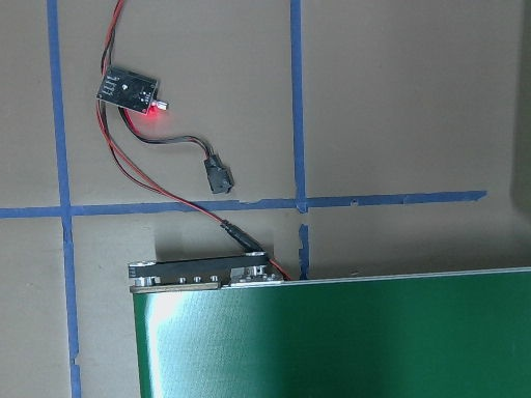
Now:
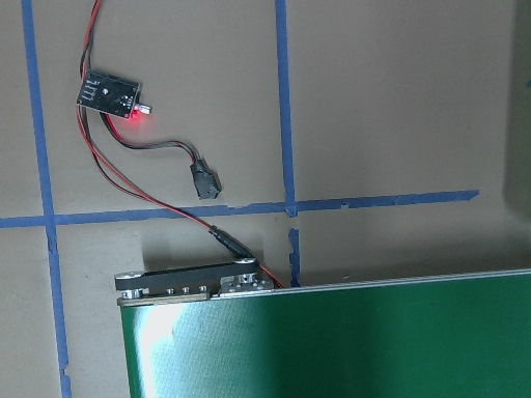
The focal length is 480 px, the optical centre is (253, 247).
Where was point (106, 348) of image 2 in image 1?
[116, 338]
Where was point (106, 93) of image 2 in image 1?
[125, 89]
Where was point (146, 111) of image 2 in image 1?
[163, 107]
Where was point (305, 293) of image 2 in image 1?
[312, 285]
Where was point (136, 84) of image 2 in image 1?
[154, 81]
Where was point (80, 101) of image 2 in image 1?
[100, 95]
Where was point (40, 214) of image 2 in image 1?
[57, 204]
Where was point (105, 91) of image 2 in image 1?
[124, 87]
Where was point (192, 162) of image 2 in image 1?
[206, 157]
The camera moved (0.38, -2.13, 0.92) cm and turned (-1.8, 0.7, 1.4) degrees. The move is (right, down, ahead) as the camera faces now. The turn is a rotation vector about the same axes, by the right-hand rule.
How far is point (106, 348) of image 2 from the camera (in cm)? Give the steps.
In image 1: (116, 338)
Lens distortion: small
With the camera's turn undone = (116, 338) rotated by (1.8, -0.7, -1.4) degrees = (112, 326)
Shift in y = 326 - 348 = -22 px
Pixels from centre = 326 - 247 = 79 px
Depth = (focal length * move down - pixels from centre * move ahead) / shift = (480 * (-2.13) - 79 * 0.92) / (-22) = (-1022.4 - 72.68) / (-22) = -1095.08 / (-22) = 49.8 cm
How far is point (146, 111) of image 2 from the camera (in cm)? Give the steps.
In image 1: (163, 107)
Lens distortion: small
With the camera's turn undone = (163, 107) rotated by (1.8, -0.7, -1.4) degrees = (152, 92)
Shift in y = 92 - 111 = -19 px
Pixels from centre = 92 - 247 = -155 px
Depth = (focal length * move down - pixels from centre * move ahead) / shift = (480 * (-2.13) - (-155) * 0.92) / (-19) = (-1022.4 - (-142.6)) / (-19) = -879.8 / (-19) = 46.3 cm
